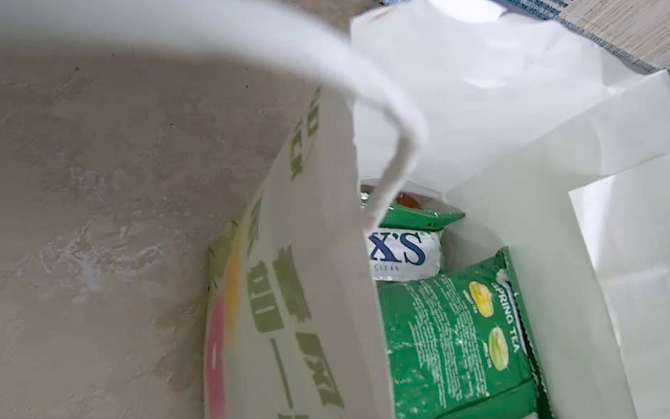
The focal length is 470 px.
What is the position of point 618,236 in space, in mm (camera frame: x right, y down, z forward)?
(145, 13, 225)

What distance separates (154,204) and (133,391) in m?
0.113

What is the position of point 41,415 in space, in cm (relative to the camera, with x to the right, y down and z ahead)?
(-16.0, 10.8, 28.4)

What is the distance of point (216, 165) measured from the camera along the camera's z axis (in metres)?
0.368

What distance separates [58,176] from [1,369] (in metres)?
0.109

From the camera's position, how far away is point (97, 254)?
0.320m

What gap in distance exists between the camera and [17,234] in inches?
12.08

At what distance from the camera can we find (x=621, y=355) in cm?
22.0

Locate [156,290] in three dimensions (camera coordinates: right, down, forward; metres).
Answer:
(-0.113, 0.050, 0.326)

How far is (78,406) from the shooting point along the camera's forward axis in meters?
0.291

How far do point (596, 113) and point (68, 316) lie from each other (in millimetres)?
317

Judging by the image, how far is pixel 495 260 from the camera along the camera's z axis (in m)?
0.299

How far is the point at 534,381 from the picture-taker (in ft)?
0.854

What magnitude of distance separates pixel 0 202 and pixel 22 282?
0.047 metres

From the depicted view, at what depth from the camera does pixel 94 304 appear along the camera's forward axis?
310mm

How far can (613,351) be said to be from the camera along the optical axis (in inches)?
8.81
